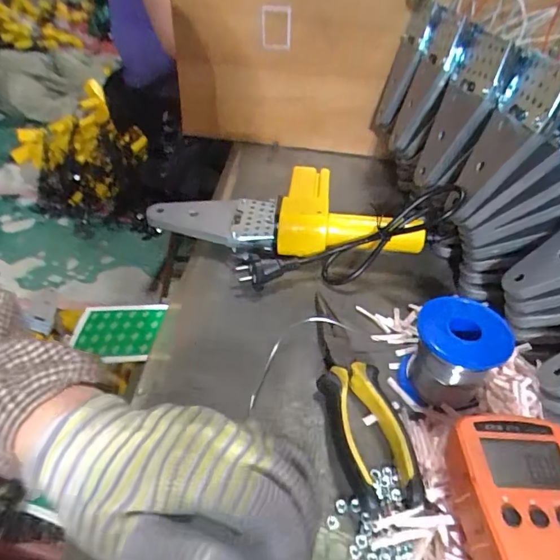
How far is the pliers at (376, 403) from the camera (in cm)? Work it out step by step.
Opposite edges: (320, 296), (405, 506)
Real size across the view ≈ 16.0 cm
Apparent size = √((405 − 320)² + (506 − 296)²) = 227 px
Focal length ≈ 450 px
Distance = focal length × real size ÷ apparent size = 450 × 16.0 ÷ 227 = 31.7 cm
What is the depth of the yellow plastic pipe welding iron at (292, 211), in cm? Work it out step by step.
Opposite edges: (159, 228), (424, 228)
Real size across the view ≈ 27.3 cm
Apparent size = 424 − 159 = 265 px
Distance = focal length × real size ÷ apparent size = 450 × 27.3 ÷ 265 = 46.4 cm
